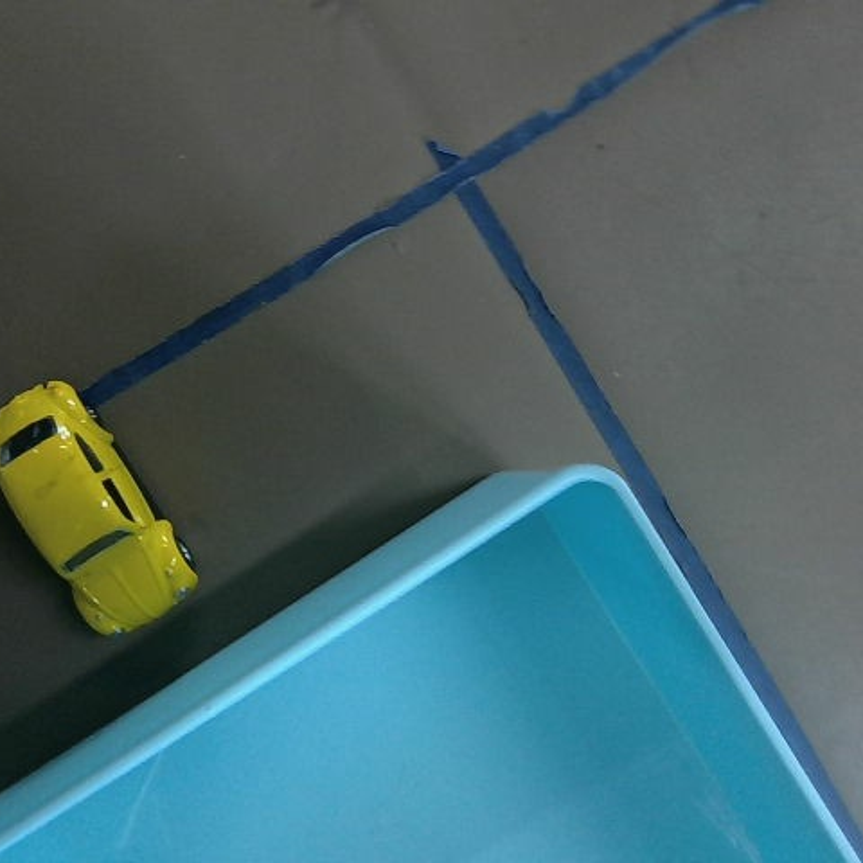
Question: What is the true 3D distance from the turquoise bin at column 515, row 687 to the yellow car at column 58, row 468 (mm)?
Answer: ~211 mm

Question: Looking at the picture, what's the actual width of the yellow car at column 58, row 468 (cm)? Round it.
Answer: ~5 cm

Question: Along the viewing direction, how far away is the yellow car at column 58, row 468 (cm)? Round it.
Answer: ~31 cm

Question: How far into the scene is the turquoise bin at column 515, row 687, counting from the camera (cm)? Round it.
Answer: ~36 cm

